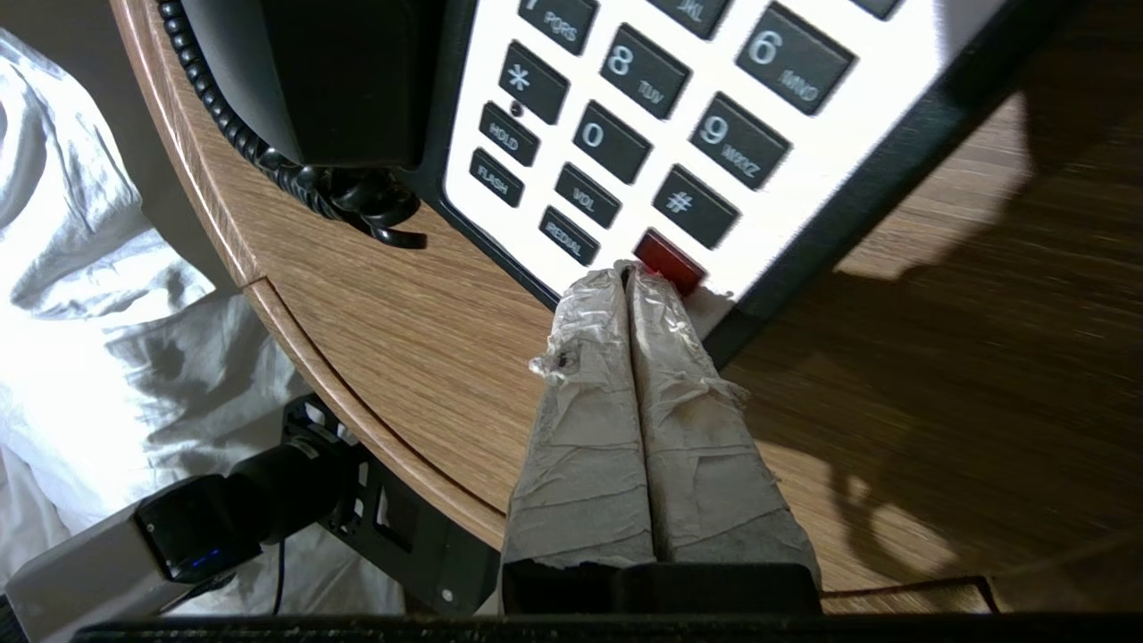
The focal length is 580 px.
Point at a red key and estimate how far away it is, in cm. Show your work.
Pixel: (669, 261)
Endpoints: (641, 240), (698, 287)
Span in pixels = sqrt((698 - 641)**2 + (287 - 240)**2) = 74 px
Physical span ~ 1.4 cm
Depth = focal length * physical span / span in pixels = 580 * 1.4 / 74 = 11.0 cm
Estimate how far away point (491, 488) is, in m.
0.243
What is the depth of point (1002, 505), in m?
0.126
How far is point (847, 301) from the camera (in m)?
0.128
